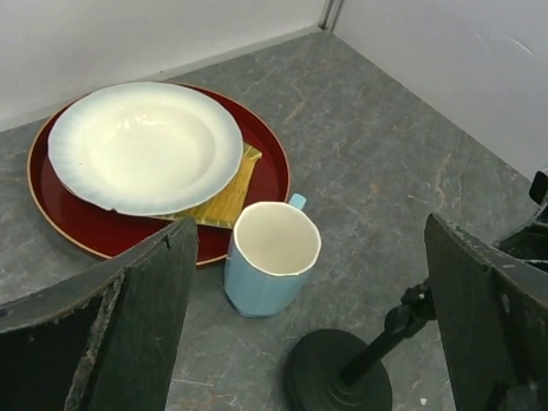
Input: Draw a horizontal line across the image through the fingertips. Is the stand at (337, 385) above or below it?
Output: below
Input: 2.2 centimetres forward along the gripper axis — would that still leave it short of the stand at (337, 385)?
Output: yes
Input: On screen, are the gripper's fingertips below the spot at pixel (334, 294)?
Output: no
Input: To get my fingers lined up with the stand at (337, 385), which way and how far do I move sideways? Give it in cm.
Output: right: 2.2 centimetres
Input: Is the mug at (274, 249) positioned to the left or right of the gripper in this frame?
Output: left
